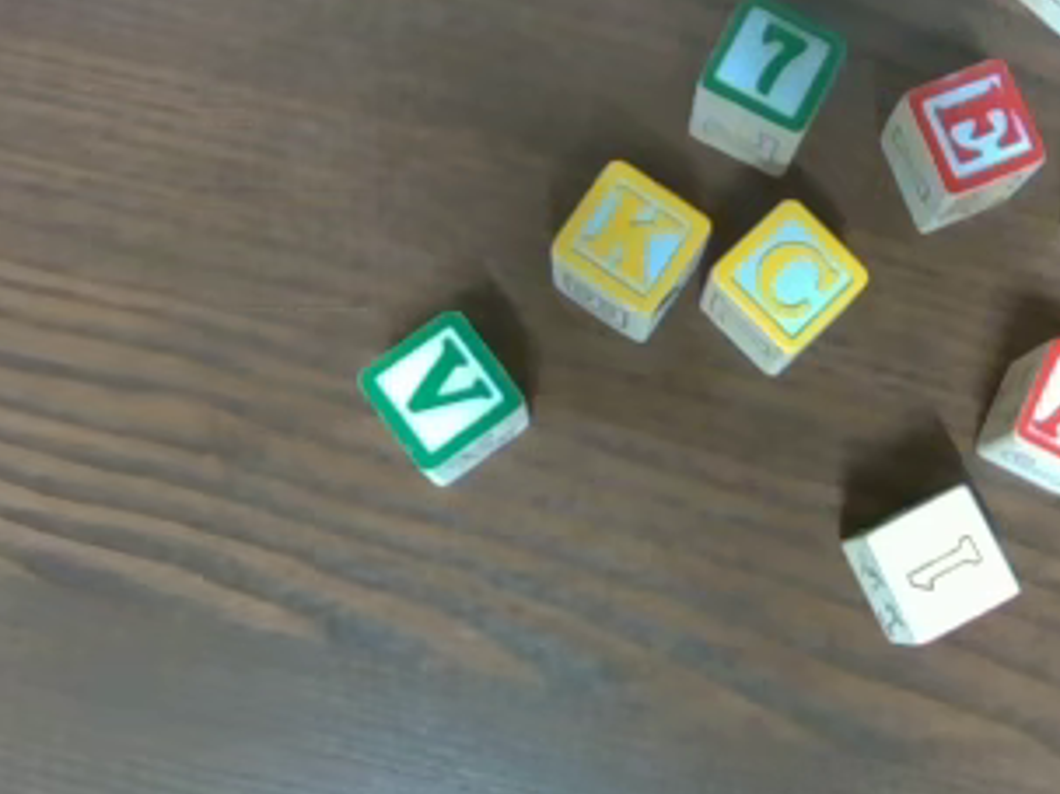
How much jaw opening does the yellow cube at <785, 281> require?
Looks like 3.7 centimetres.
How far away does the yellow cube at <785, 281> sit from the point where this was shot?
The camera is 28.3 centimetres from the yellow cube at <785, 281>.
